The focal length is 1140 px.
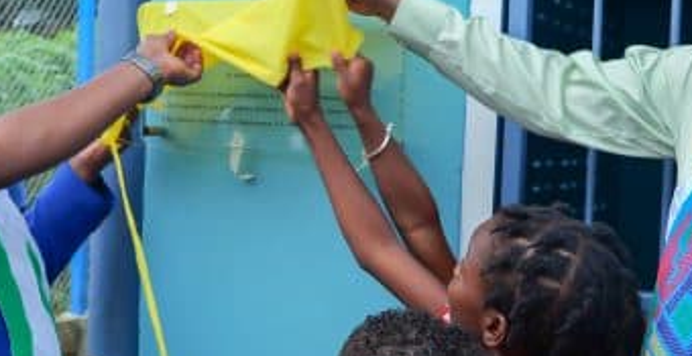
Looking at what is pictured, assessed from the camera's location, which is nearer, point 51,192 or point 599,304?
point 599,304

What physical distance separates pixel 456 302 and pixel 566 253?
0.20 metres

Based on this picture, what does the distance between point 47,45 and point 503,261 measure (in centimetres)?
659

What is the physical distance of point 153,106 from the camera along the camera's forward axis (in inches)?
104

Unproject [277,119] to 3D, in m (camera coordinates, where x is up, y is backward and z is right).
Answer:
(0.13, -2.51, -0.15)

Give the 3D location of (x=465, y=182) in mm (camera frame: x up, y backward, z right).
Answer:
(-8, -2433, 252)

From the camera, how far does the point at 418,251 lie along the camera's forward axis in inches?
88.2

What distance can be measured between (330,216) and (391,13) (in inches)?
22.3

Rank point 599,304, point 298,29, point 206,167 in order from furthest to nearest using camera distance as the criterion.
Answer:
point 206,167, point 298,29, point 599,304

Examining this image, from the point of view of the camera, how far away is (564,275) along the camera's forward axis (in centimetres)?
186

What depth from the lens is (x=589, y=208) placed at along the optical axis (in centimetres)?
233

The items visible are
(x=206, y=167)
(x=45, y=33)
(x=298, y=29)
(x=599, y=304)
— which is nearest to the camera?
(x=599, y=304)

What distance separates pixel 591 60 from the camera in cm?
209

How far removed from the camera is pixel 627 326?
75.3 inches

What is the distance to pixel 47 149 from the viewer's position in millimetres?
1959

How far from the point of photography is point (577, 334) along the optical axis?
1850mm

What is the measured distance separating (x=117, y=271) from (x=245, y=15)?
827 millimetres

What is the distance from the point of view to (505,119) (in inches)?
94.0

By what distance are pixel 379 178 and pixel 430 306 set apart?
330 mm

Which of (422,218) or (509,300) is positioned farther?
(422,218)

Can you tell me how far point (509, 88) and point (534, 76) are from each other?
5 cm

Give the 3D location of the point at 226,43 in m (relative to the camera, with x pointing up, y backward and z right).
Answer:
(0.27, -2.27, -0.24)

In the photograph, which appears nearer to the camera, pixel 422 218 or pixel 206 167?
pixel 422 218
